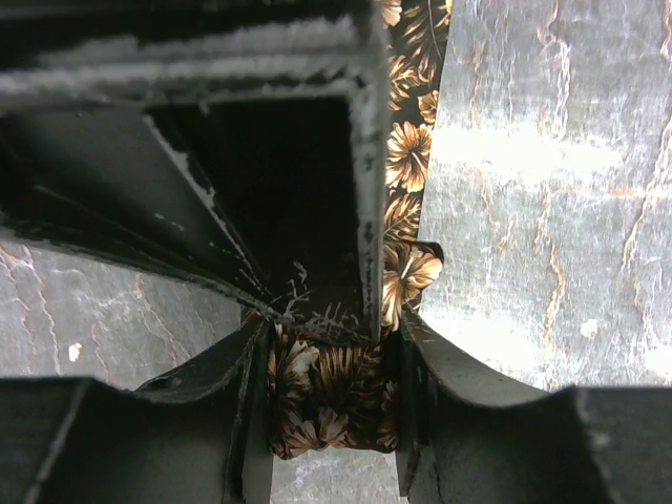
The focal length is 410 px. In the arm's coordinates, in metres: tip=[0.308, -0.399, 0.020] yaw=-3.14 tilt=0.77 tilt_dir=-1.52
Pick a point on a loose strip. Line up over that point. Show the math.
Loose strip: pixel (410, 158)
Spot straight below the gripper: (337, 305)
Gap right in the image ≈ 0.025 m
Gap up in the image ≈ 0.051 m
Image right, in the arm's axes = (cos(yaw), sin(yaw)) = (cos(-3.14), sin(-3.14)) = (-1.000, -0.002)
Image up, in the arm's axes = (-sin(yaw), cos(yaw)) = (0.002, -1.000)
Move = gap right * image right + gap up * image up = 0.025 * (-1.000, -0.002) + 0.051 * (0.002, -1.000) = (-0.025, -0.051) m
Target = tip + move = (0.308, -0.399) + (-0.025, -0.051) = (0.283, -0.450) m
Distance to move = sqrt((-0.025)^2 + (-0.051)^2) = 0.057 m
Lined up to begin with (within 0.02 m)? 0.057 >= 0.02, so no
